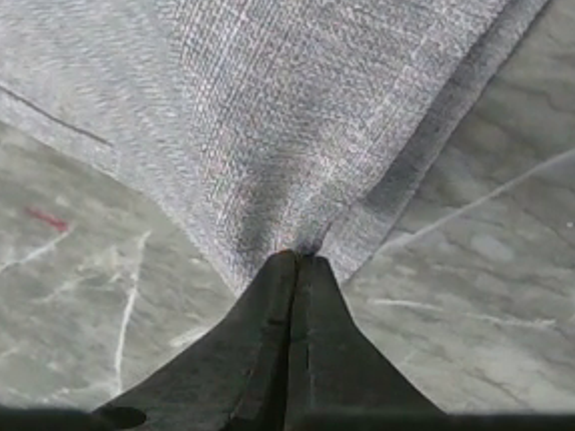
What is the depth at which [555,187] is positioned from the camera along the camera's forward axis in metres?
0.16

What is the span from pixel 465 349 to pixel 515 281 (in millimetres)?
30

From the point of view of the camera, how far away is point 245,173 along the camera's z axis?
0.16 m

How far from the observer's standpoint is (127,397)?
0.09 meters

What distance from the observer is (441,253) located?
0.610 ft

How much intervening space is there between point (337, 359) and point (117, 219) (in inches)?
5.46

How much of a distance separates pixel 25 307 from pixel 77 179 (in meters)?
0.07

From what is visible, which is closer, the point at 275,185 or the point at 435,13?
the point at 435,13

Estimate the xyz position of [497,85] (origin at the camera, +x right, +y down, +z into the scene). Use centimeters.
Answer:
(4.1, -2.6, 15.1)

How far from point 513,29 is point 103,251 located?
0.461ft

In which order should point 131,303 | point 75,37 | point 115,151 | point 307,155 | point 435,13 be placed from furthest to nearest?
point 131,303
point 115,151
point 75,37
point 307,155
point 435,13

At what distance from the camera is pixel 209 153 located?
16.4 cm

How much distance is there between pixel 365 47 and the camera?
140 millimetres

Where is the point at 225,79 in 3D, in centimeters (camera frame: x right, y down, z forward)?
(-1.2, -2.6, 15.2)

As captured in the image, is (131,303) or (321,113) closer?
(321,113)

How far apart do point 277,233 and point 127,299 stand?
9.6 cm

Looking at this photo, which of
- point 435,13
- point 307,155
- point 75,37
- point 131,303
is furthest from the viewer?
point 131,303

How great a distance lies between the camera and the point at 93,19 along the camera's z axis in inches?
6.60

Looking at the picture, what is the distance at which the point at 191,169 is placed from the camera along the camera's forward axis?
17.2 centimetres

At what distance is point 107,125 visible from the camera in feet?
0.63

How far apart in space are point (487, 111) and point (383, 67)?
0.03 metres

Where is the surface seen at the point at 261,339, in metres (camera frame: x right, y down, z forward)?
(-0.003, 0.016, 0.101)

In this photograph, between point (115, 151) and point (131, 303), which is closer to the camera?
point (115, 151)
